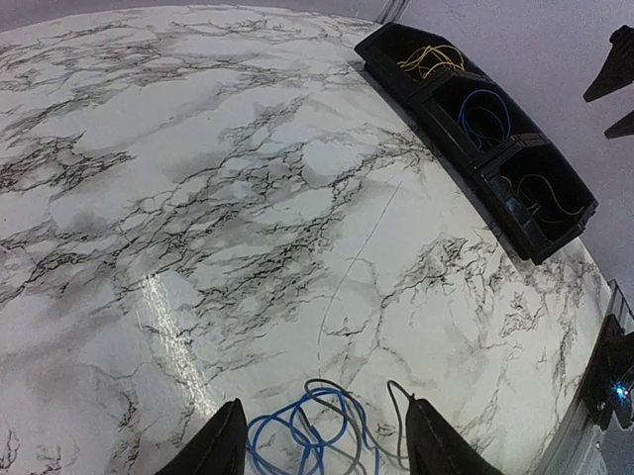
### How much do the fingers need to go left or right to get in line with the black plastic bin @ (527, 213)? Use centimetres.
21.5 centimetres right

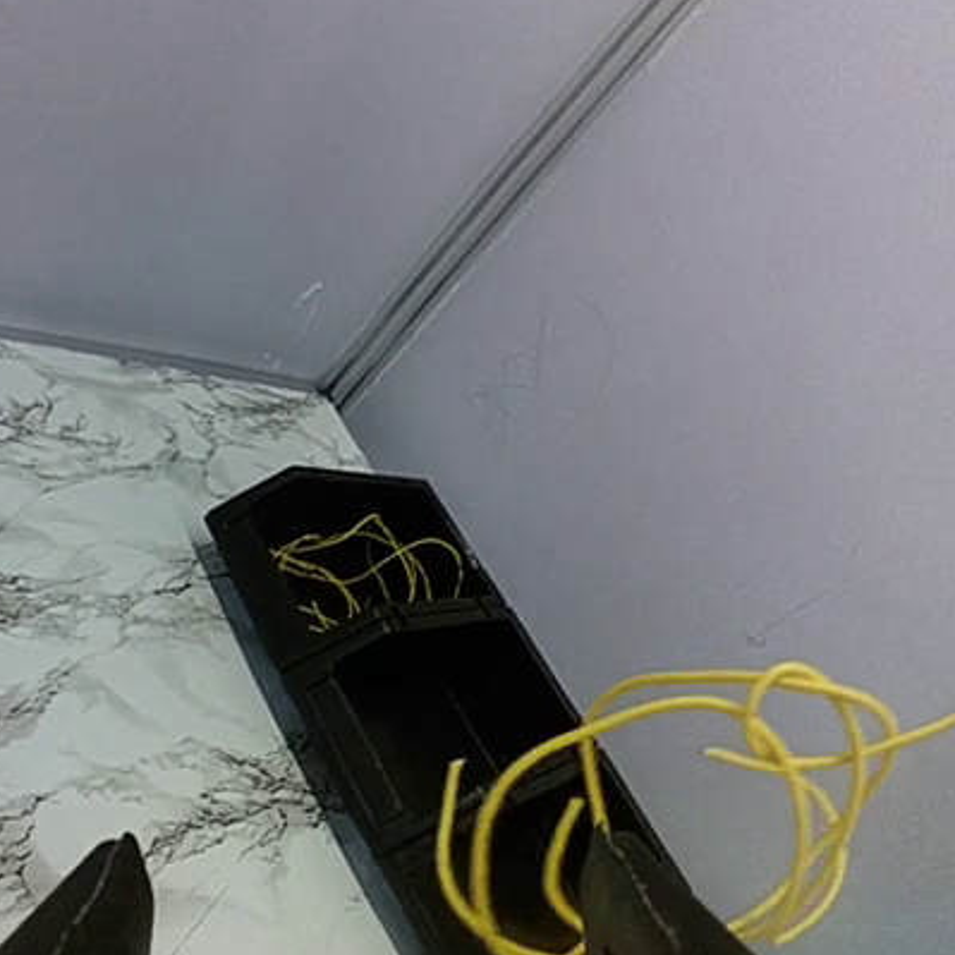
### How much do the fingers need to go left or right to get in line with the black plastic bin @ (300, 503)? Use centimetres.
4.2 centimetres left

